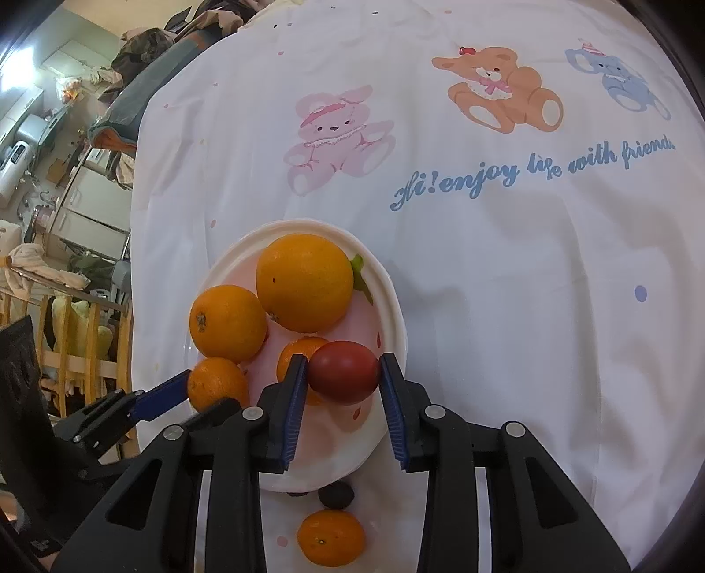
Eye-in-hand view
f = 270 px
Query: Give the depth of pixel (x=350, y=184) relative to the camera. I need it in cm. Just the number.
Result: 20.3
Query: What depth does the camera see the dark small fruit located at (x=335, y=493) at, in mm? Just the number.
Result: 143
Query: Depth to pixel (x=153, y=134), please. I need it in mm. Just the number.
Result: 320
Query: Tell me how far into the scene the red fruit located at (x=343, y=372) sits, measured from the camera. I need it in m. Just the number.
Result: 0.103
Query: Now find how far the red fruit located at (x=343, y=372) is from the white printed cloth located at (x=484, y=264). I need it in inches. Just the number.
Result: 3.9
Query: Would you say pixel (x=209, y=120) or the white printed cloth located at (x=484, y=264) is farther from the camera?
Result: pixel (x=209, y=120)
